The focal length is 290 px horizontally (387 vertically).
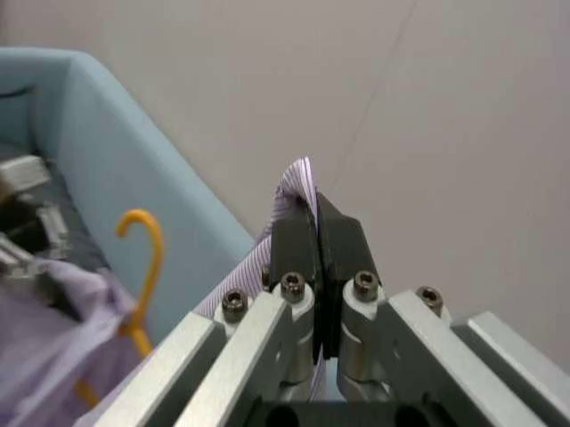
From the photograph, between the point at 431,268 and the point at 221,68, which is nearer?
the point at 431,268

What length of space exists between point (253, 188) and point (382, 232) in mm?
348

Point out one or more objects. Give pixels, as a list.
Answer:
- sofa [117, 134]
- shirt [298, 176]
- hanger [158, 253]

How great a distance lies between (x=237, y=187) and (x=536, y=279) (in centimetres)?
67.9

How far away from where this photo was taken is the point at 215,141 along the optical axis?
2.838 feet

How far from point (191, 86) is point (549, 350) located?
3.249ft

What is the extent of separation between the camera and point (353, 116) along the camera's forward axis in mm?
671

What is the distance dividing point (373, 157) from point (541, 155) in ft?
0.972

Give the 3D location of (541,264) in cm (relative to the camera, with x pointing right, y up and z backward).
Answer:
(46.8, -6.8, -51.6)

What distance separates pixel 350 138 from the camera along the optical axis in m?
0.683

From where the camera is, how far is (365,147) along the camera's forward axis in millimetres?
672

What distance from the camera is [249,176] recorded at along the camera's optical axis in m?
0.800

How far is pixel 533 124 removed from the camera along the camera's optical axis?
1.690ft

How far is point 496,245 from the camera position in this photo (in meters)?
0.551

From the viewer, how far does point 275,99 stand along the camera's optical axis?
2.492 feet

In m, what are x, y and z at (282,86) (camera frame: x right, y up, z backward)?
(0.002, 0.247, -0.748)
